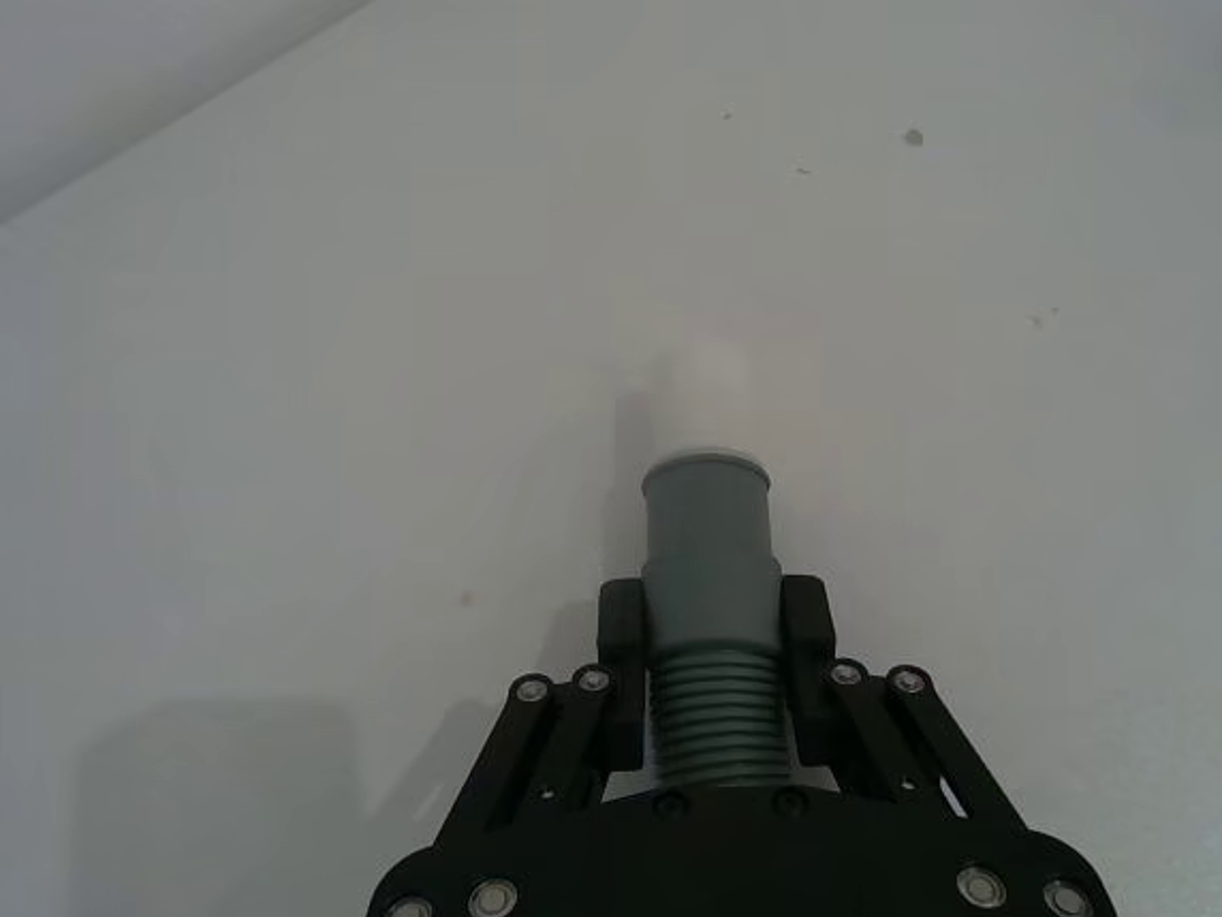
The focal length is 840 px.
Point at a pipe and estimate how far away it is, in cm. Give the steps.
Pixel: (710, 687)
Edges: (648, 623), (778, 616)
Apparent size = √((778 - 648)² + (623 - 616)²) = 130 px
Actual size ≈ 2.4 cm
Depth = focal length × actual size / apparent size = 840 × 2.4 / 130 = 15.5 cm
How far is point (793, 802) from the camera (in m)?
0.11
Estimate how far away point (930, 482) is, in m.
0.18
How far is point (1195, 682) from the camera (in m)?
0.16
